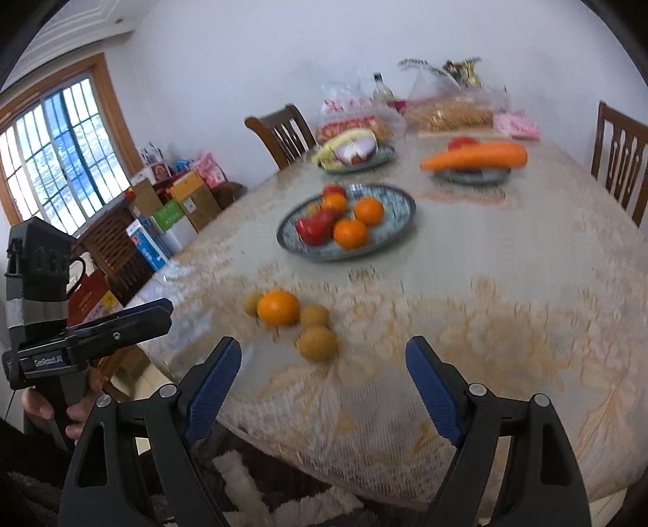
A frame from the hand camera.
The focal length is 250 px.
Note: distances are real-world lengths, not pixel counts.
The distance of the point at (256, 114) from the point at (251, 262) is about 144cm.
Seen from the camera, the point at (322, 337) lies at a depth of 17cm.
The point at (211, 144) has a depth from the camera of 156cm.
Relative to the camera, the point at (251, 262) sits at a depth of 31cm.
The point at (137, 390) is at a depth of 105cm.
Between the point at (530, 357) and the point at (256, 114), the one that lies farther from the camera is the point at (256, 114).
